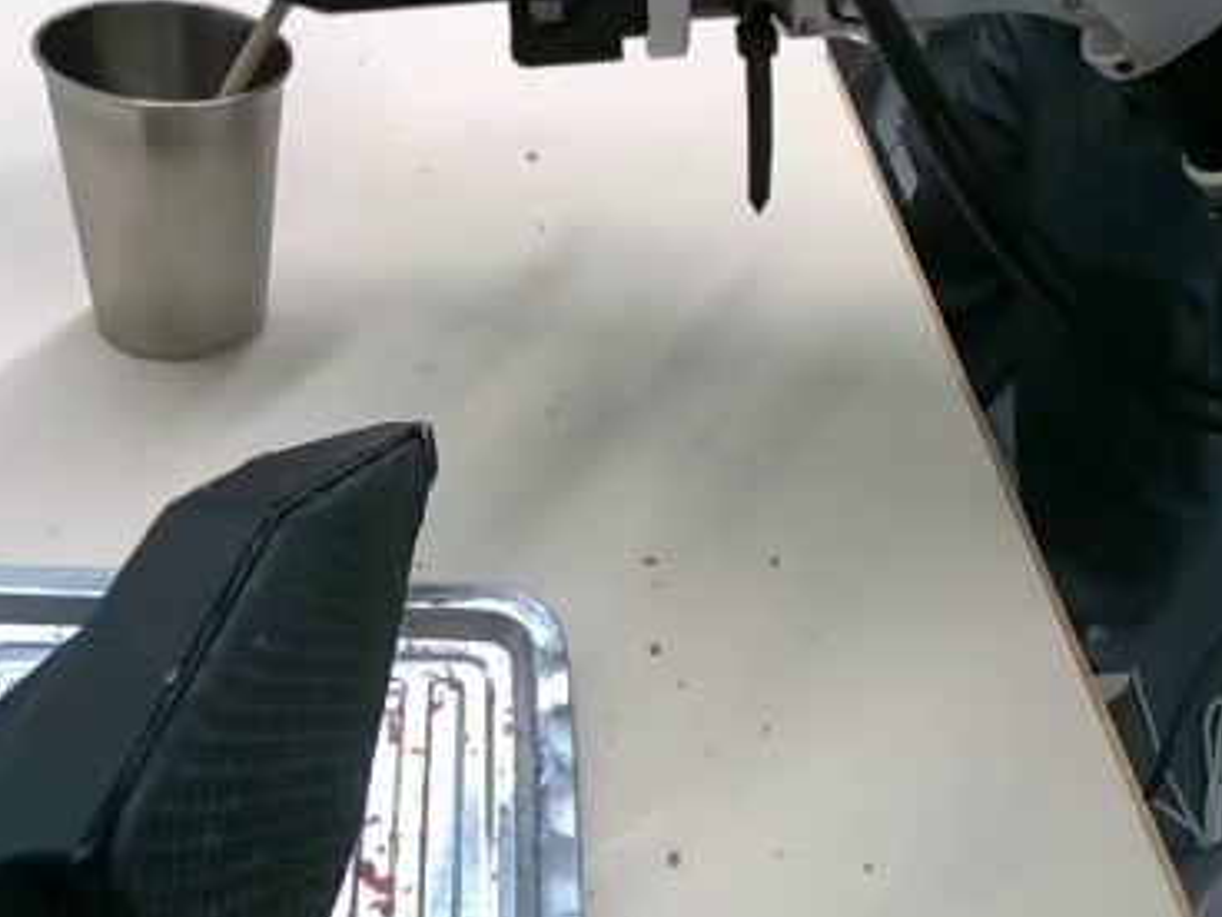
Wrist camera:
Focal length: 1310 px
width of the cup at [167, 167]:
5 cm.
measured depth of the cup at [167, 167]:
34 cm.
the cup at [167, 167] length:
10 cm.
